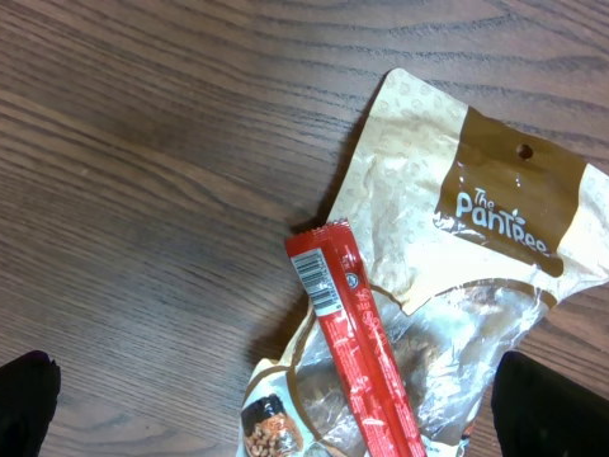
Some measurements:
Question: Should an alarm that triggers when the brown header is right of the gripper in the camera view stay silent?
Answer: no

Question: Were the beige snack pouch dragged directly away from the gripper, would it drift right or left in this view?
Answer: right

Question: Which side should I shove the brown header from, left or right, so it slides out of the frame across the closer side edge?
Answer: left

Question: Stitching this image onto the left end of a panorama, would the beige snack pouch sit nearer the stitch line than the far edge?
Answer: yes

